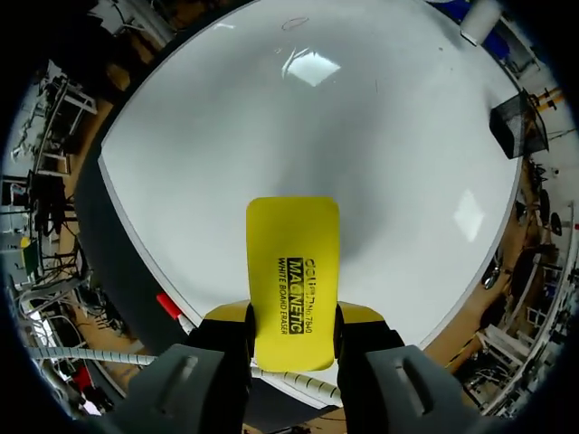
Question: What's the camera-distance offset of the point at (171, 219) beyond the eraser at pixel (291, 245)? In centimetres, please.
Answer: 8.8cm

Question: whats closer to the camera the point at (356, 271) or the point at (337, 321)
Answer: the point at (337, 321)

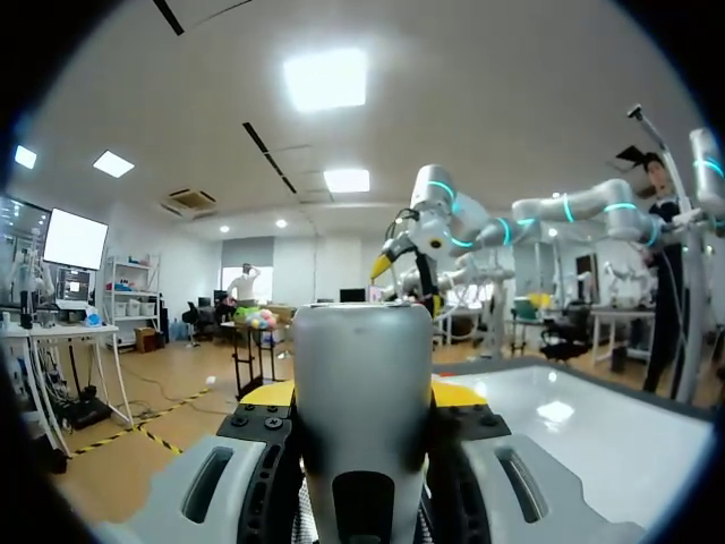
Question: What's the camera-distance offset of the point at (284, 228) beyond the point at (172, 380)? In centimetres, please.
Answer: 282.8cm

Question: whats closer to the camera the grey cylindrical inspection probe at pixel (363, 397) or the point at (283, 197)
Answer: the grey cylindrical inspection probe at pixel (363, 397)

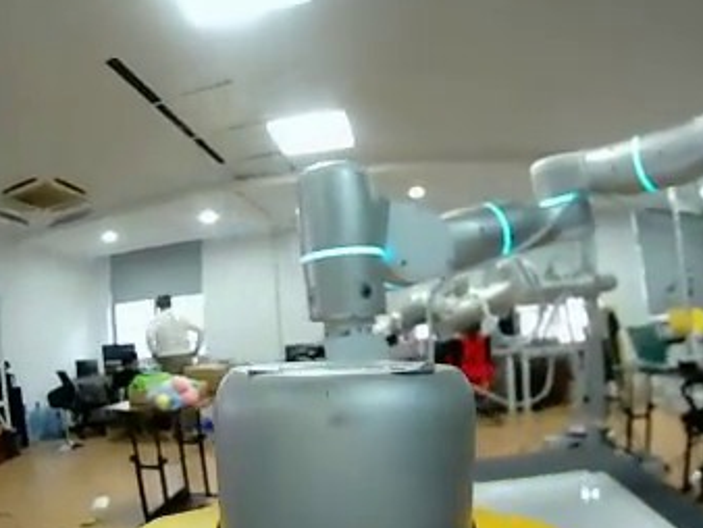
Question: What's the camera-distance offset of the point at (404, 107) beyond the probe at pixel (346, 516)? In centimetres, please.
Answer: 304.3cm

Question: whats closer to the camera the point at (348, 125) or the point at (460, 194)
Answer: the point at (348, 125)

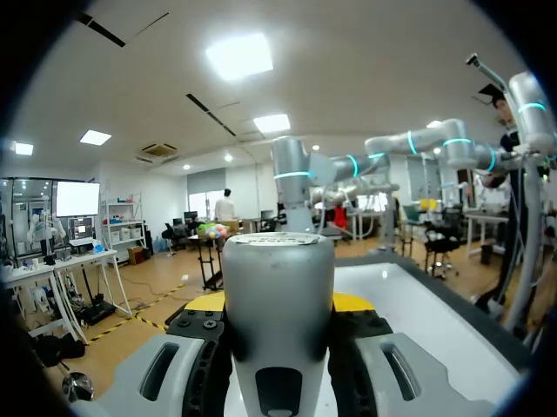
Question: What's the camera-distance offset of the point at (220, 136) beyond the point at (252, 367)? In centimetres, please.
Answer: 338.3cm

Question: whats closer to the camera the probe at pixel (278, 270) or the point at (358, 93)
Answer: the probe at pixel (278, 270)

